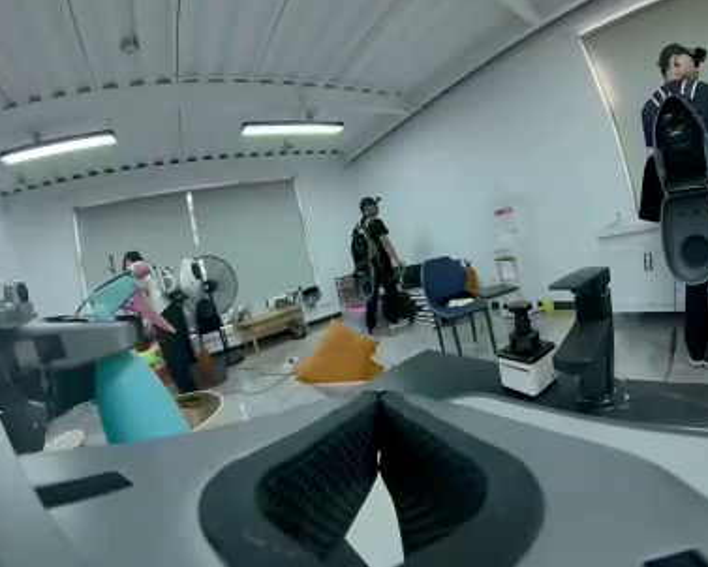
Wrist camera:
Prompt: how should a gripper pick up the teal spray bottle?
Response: grip it gently around the neck, clear of the trigger

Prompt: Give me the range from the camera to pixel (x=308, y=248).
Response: Pixel (x=308, y=248) sits about 483 centimetres away.

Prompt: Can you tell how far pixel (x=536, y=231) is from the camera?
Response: Roughly 251 centimetres from the viewpoint.

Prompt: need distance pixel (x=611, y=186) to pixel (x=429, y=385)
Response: It comes to 260 centimetres.

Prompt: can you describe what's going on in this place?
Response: it's a bright room with white walls, a ribbed ceiling and strip lights, seen from just behind a dark gripper. two people in caps are standing around wearing gear on their backs. there's also a teal spray bottle, a standing fan, a blue chair and an orange cushion-like thing.

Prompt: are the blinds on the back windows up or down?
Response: pulled down

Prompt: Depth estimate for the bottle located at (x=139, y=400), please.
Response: About 21 centimetres from the camera.

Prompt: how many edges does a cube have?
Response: a cube has twelve edges.

